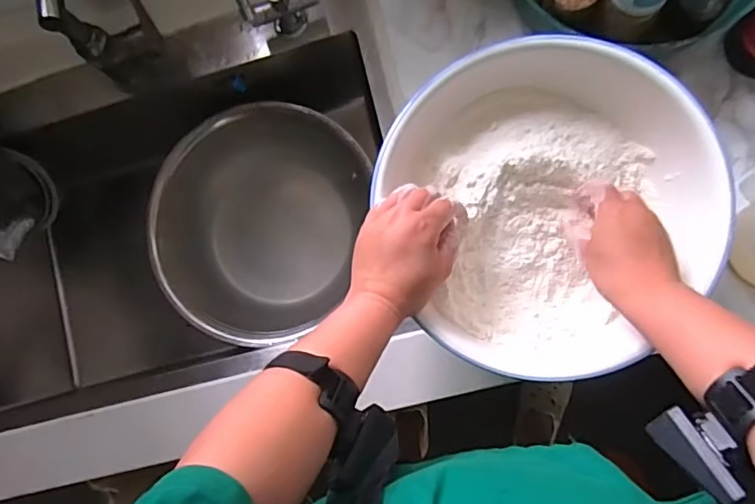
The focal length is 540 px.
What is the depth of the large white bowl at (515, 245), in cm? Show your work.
Edges: (370, 202), (735, 202)
True size ≈ 37.6 cm
Size in pixels = 735 - 370 = 365 px
Distance from the camera = focal length * true size / size in pixels = 540 * 37.6 / 365 = 55.6 cm
